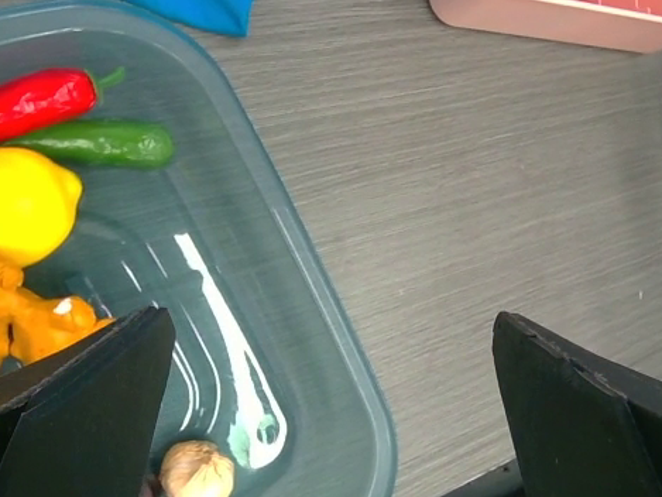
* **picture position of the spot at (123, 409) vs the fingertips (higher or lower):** lower
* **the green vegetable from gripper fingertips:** 241 mm
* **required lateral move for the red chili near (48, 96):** left
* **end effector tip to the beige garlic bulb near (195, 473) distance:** 235 mm
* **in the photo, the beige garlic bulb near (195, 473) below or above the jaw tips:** below
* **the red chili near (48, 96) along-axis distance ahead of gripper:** 174 mm
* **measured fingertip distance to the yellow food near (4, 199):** 216 mm
